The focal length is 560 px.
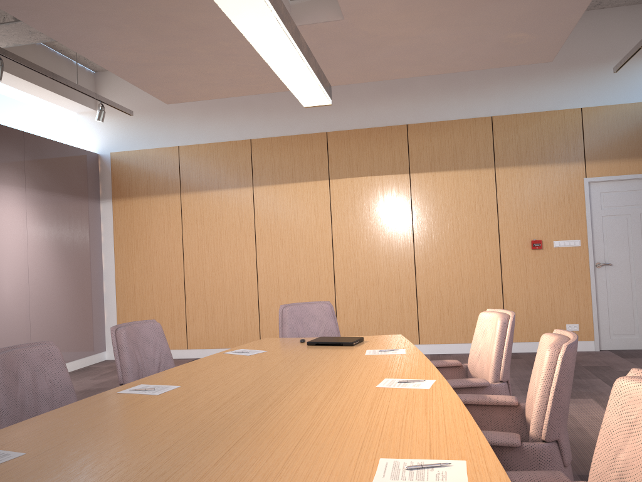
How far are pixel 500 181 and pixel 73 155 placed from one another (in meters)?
5.75

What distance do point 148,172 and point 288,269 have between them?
2.52 meters

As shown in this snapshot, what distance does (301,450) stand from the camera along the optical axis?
1.65 metres

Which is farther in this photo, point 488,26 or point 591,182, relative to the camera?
point 591,182

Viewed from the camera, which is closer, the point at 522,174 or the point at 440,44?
the point at 440,44

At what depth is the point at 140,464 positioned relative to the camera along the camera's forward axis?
5.24ft

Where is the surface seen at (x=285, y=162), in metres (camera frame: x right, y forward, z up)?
(-0.49, 7.69, 1.08)

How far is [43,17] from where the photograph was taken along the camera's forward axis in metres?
3.89

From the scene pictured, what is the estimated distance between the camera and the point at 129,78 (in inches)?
206

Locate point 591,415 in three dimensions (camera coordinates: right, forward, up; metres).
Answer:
(2.09, 4.29, -1.35)

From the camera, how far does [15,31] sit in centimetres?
558

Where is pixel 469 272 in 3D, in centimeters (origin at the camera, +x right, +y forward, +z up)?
(193, 720, -41)

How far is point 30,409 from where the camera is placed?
2.72 meters

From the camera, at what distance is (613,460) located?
1544 millimetres

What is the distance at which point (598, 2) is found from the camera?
267 inches

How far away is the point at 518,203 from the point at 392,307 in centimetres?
210

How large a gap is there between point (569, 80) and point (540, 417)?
240 inches

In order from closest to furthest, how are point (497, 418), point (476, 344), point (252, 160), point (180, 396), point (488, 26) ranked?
point (180, 396)
point (497, 418)
point (476, 344)
point (488, 26)
point (252, 160)

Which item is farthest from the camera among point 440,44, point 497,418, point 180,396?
point 440,44

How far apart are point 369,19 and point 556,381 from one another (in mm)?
3094

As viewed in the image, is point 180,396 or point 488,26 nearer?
point 180,396

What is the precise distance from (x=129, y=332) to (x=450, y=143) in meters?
5.06

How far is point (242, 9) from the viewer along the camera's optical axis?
2387 millimetres
